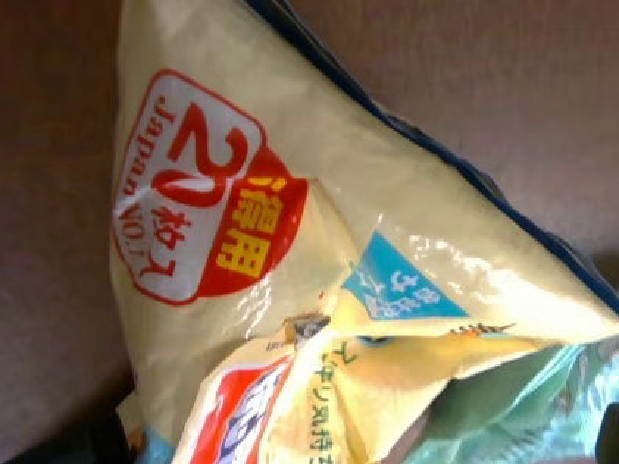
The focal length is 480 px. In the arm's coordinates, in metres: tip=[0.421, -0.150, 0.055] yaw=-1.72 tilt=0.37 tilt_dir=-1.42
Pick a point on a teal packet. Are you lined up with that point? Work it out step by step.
Teal packet: pixel (516, 416)
Going straight down, the gripper lands at: (323, 360)
Error right in the image ≈ 0.067 m
Error up in the image ≈ -0.036 m
Image right, in the arm's axes = (cos(yaw), sin(yaw)) = (cos(-1.72), sin(-1.72)) = (-0.149, -0.989)
Image up, in the arm's axes = (-sin(yaw), cos(yaw)) = (0.989, -0.149)
Move = error right × image right + error up × image up = 0.067 × (-0.149, -0.989) + (-0.036) × (0.989, -0.149) = (-0.046, -0.061) m
Target = tip + move = (0.421, -0.150) + (-0.046, -0.061) = (0.375, -0.211) m
Distance to move = √((-0.046)² + (-0.061)²) = 0.076 m
Lined up (within 0.02 m)? 0.076 ≥ 0.02, so no
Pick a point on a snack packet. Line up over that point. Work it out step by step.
Snack packet: pixel (313, 234)
Going straight down, the gripper lands at: (323, 360)
Error right in the image ≈ -0.005 m
Error up in the image ≈ 0.038 m
Image right, in the arm's axes = (cos(yaw), sin(yaw)) = (cos(-1.72), sin(-1.72)) = (-0.149, -0.989)
Image up, in the arm's axes = (-sin(yaw), cos(yaw)) = (0.989, -0.149)
Move = error right × image right + error up × image up = -0.005 × (-0.149, -0.989) + 0.038 × (0.989, -0.149) = (0.038, -0.001) m
Target = tip + move = (0.421, -0.150) + (0.038, -0.001) = (0.459, -0.151) m
Distance to move = √(0.038² + (-0.001)²) = 0.038 m
Lined up already (within 0.02 m)? 0.038 ≥ 0.02, so no
